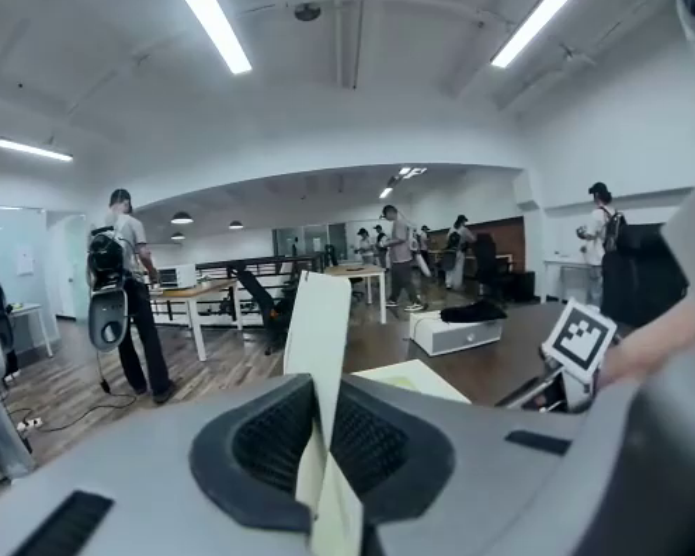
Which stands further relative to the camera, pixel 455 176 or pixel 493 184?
pixel 455 176

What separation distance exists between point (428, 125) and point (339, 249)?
3.04 m

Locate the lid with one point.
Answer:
[318,318]

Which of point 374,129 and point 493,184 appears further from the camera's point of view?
point 493,184

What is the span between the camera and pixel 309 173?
2.64 meters

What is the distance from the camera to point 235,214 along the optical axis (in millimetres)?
4409

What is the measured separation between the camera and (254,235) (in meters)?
4.57

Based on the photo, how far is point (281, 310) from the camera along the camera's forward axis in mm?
2139

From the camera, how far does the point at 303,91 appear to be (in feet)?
7.59

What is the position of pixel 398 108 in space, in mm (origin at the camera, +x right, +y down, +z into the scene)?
(791, -2348, 2482)

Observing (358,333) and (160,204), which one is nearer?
(358,333)

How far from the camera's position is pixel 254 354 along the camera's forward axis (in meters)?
2.05

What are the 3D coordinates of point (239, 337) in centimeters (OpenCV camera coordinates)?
(-137.9, 79.8, 247.0)

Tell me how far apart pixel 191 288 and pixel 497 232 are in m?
5.03

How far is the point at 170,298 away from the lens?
1657 millimetres

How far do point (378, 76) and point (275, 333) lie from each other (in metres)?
3.71

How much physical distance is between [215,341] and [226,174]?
2329mm

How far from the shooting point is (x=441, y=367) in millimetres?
501
